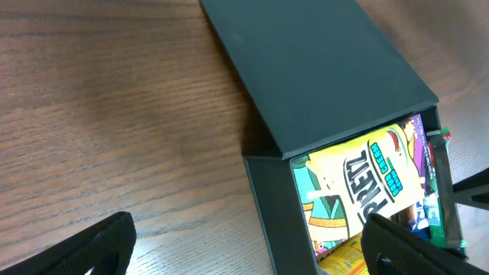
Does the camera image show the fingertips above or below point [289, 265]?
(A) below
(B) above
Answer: (B)
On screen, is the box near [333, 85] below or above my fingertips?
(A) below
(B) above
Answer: (B)
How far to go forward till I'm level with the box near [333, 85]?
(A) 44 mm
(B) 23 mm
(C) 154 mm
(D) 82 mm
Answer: (C)
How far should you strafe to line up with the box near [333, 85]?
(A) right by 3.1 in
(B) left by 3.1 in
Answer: (A)
